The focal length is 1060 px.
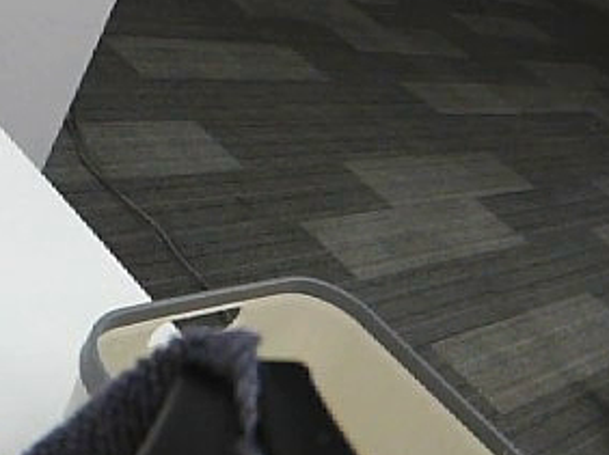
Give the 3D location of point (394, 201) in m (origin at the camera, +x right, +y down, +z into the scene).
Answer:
(0.279, -0.082, 3.355)

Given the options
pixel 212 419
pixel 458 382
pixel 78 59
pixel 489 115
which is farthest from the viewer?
pixel 489 115

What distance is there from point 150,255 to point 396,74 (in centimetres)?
220.1

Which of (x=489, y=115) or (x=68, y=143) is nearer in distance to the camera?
(x=68, y=143)

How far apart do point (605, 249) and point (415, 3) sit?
7.173ft

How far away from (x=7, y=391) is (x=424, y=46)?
14.236ft

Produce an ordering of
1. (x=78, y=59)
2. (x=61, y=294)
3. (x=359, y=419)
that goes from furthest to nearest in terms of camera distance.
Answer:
(x=78, y=59) > (x=61, y=294) > (x=359, y=419)

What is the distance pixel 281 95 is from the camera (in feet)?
12.117

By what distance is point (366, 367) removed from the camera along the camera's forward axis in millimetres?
768

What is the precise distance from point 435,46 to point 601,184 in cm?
112.7

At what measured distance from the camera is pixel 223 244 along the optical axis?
2672mm

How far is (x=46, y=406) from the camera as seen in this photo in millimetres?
853

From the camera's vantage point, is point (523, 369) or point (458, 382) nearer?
point (458, 382)

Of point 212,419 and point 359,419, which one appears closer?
point 212,419

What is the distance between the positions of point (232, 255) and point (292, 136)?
0.888m

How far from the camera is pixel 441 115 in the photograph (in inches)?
167.11

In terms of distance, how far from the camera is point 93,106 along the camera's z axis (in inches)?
118.19

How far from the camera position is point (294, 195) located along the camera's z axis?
3.095m

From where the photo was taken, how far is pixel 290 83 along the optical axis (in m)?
3.844

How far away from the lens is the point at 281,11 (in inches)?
177.65

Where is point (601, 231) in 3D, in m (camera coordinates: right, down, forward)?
(1.064, 0.011, 3.936)

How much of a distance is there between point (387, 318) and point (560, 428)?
19.06 inches

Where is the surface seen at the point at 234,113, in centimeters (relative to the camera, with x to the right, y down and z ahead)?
(-22.5, -36.7, 338.9)
